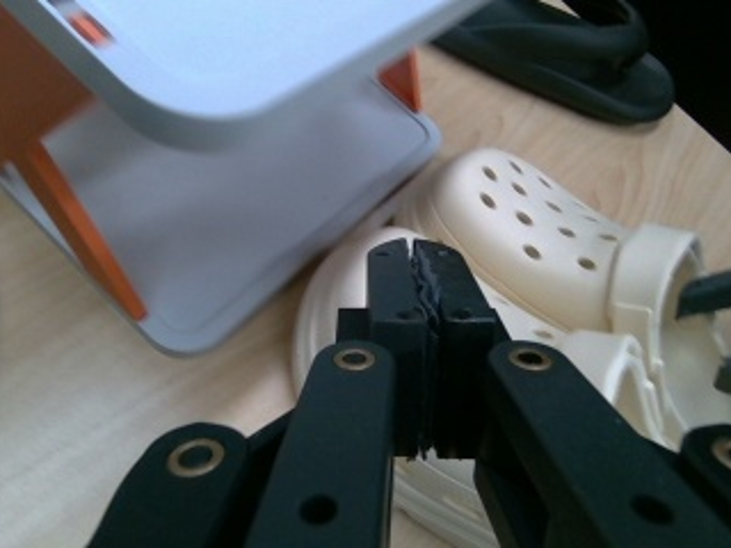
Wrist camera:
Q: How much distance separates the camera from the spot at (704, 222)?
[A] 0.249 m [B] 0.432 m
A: B
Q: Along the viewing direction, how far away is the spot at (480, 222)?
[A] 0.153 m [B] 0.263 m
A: B
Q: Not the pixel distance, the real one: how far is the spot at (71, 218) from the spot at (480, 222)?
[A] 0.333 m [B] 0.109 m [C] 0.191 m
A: C
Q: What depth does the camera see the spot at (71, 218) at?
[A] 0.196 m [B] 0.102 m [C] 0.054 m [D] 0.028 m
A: A
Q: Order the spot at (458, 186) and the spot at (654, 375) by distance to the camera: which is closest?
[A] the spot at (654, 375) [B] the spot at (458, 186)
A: A
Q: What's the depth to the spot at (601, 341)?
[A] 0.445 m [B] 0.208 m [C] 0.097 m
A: B
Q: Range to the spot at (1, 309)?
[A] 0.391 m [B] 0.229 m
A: B
